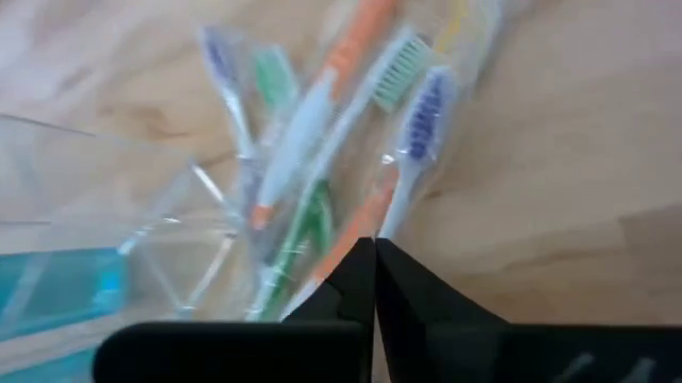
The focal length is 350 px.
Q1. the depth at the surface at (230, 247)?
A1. 0.169 meters

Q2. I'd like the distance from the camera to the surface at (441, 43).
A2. 0.131 meters

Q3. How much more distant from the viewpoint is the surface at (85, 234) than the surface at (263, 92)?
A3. 0.055 meters

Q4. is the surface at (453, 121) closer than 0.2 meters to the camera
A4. yep

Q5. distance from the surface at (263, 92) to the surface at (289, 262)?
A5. 0.082 meters

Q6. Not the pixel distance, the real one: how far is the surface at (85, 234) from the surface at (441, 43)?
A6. 0.238 meters

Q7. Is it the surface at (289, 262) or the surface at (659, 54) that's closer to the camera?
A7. the surface at (659, 54)

